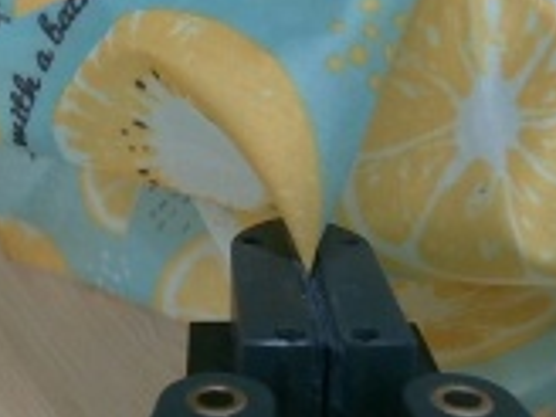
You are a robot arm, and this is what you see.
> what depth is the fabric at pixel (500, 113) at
Somewhere near 106 mm.
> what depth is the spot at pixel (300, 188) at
Somewhere near 96 mm.
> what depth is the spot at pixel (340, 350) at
Somewhere near 79 mm.
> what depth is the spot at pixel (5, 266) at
Somewhere near 194 mm.
